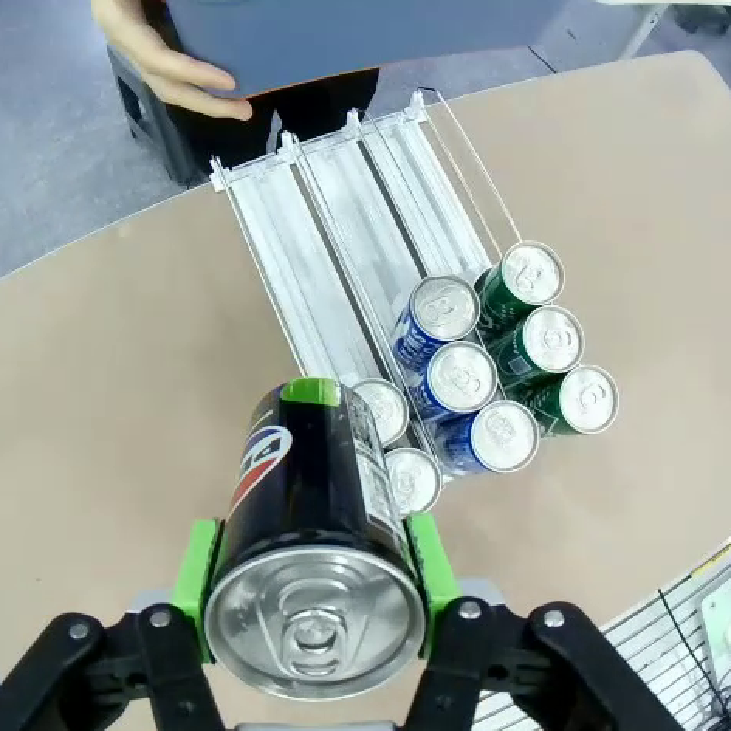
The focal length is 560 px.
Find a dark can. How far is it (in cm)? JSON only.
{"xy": [525, 281], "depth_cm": 39.9}
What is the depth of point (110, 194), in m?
1.52
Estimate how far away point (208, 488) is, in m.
0.52
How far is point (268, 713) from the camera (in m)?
0.48
